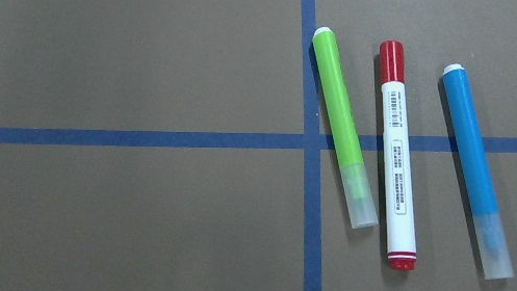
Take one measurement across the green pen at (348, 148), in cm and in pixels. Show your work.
True size ≈ 13.1 cm
Edge pixels: (322, 27), (365, 226)
Size in the image = √((365 − 322)² + (226 − 27)²) = 204 px
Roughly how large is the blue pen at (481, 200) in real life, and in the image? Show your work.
True size ≈ 13.0 cm
Edge pixels: (451, 64), (499, 277)
Size in the image = √((499 − 451)² + (277 − 64)²) = 218 px
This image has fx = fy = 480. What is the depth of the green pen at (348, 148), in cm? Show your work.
Depth = focal length × true size ÷ size in the image = 480 × 13.1 ÷ 204 = 30.8 cm
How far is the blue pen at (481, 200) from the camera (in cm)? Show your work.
Depth = focal length × true size ÷ size in the image = 480 × 13.0 ÷ 218 = 28.6 cm
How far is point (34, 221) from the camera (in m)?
0.27
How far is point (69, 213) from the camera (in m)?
0.28
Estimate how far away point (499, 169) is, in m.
0.30
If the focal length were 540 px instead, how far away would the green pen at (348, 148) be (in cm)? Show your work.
Depth = focal length × true size ÷ size in the image = 540 × 13.1 ÷ 204 = 34.7 cm
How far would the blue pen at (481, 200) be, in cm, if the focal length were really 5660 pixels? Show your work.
Depth = focal length × true size ÷ size in the image = 5660 × 13.0 ÷ 218 = 337.5 cm
